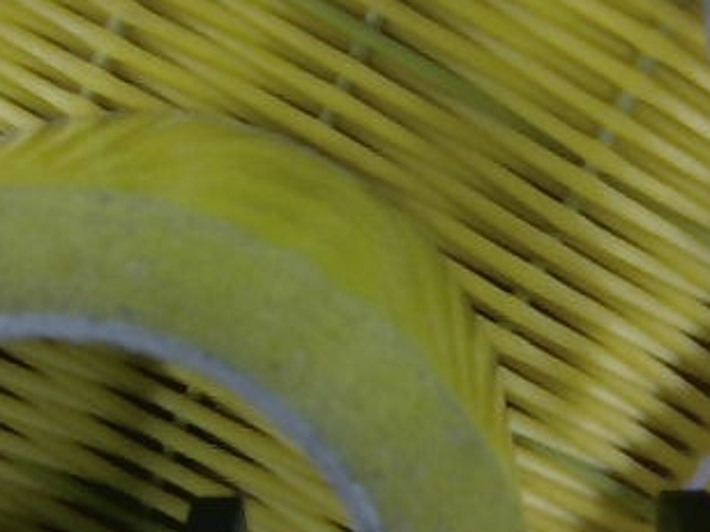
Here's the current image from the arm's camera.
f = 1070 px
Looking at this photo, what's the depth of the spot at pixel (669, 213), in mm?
Roughly 161 mm from the viewpoint.

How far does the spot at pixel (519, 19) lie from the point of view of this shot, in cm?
Somewhere near 15.4 cm.

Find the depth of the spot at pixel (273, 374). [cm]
The camera is 11.8 cm from the spot at pixel (273, 374).

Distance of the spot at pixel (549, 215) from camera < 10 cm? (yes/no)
No

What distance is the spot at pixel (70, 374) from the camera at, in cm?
17.4 cm or so.

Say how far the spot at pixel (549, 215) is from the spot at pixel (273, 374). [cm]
They're about 6.2 cm apart.

